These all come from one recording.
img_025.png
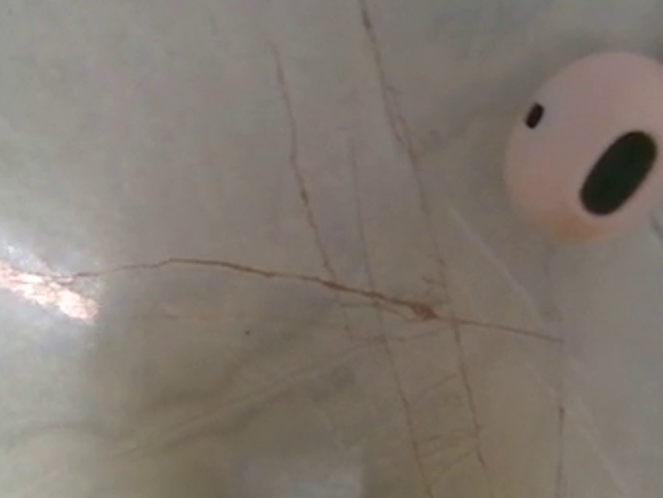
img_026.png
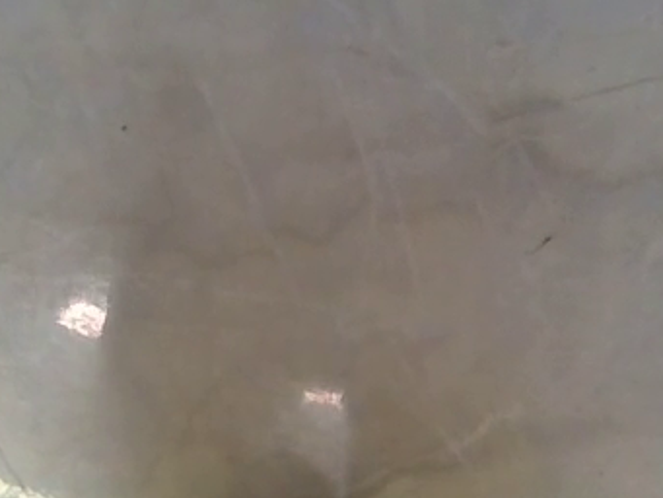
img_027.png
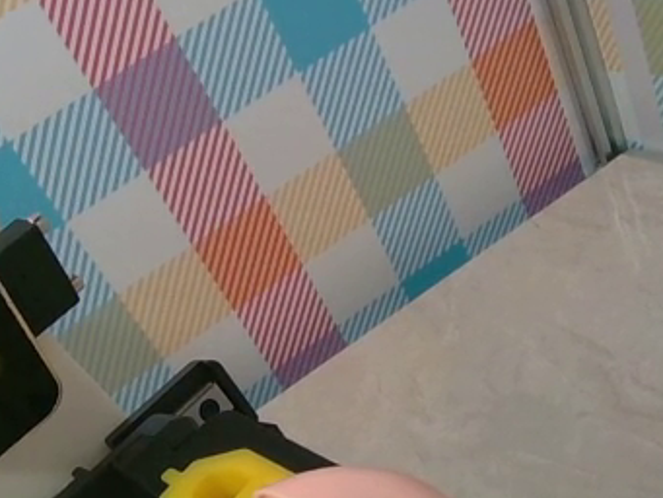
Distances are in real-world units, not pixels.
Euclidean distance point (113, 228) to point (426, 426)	337 mm
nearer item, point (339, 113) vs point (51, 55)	Point (51, 55)
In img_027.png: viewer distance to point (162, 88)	692 mm
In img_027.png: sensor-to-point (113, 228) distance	707 mm
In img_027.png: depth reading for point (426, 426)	634 mm
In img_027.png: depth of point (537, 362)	643 mm
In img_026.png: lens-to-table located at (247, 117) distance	67 mm
